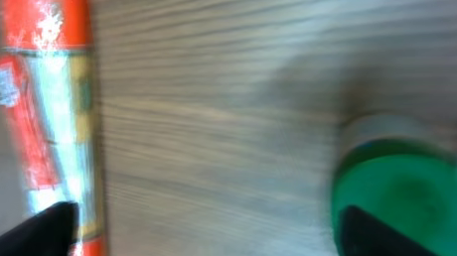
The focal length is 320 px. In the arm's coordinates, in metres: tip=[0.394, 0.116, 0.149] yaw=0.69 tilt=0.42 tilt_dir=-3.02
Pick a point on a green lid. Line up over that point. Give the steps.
Green lid: at (405, 188)
Where the gripper would land: (285, 108)
Gap right in the image ≈ 0.065 m
Gap up in the image ≈ -0.012 m
Image right, in the arm's axes = (cos(yaw), sin(yaw)) = (cos(0.69), sin(0.69)) = (0.771, 0.637)
Image up, in the arm's axes = (-sin(yaw), cos(yaw)) = (-0.637, 0.771)
Move = gap right × image right + gap up × image up = 0.065 × (0.771, 0.637) + (-0.012) × (-0.637, 0.771) = (0.058, 0.032) m
Target = tip + move = (0.394, 0.116) + (0.058, 0.032) = (0.452, 0.148) m
Length of the move = √(0.058² + 0.032²) = 0.066 m
Lined up before moving (within 0.02 m)? 0.066 ≥ 0.02, so no
